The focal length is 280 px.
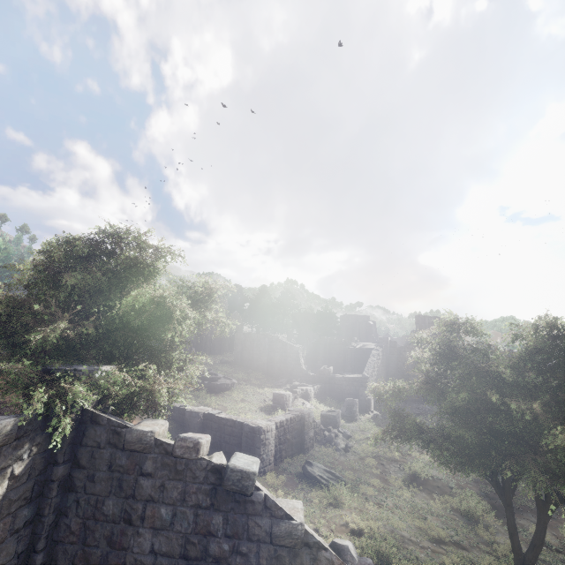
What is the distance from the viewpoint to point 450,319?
11.5 meters

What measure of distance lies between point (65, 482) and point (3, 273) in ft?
171

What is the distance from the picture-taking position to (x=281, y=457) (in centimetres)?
1675

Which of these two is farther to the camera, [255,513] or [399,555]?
[399,555]

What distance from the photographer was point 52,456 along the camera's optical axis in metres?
6.34

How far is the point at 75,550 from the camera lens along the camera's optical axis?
20.1ft

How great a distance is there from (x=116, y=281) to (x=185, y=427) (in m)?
12.7

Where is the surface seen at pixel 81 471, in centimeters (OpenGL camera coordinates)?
(-461, -435, -648)

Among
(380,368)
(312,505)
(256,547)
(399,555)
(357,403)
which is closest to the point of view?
(256,547)

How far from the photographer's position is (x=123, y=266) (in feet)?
30.3

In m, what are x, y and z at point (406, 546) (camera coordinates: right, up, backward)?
(5.05, -10.76, -11.50)

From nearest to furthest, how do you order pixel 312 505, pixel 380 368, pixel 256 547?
pixel 256 547
pixel 312 505
pixel 380 368

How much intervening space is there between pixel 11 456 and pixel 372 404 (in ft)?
106

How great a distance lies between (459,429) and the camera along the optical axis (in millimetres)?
9844

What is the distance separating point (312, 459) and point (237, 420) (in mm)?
5727

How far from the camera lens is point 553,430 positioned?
833 centimetres

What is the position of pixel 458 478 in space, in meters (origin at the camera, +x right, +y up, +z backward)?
(10.54, -11.76, -16.91)

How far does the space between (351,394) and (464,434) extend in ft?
77.2

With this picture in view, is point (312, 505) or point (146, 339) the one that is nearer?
point (146, 339)

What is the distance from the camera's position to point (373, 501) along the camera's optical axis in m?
14.5

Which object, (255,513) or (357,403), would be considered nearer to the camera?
(255,513)

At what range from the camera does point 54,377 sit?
6.61 meters

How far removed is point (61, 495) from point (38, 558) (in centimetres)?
107
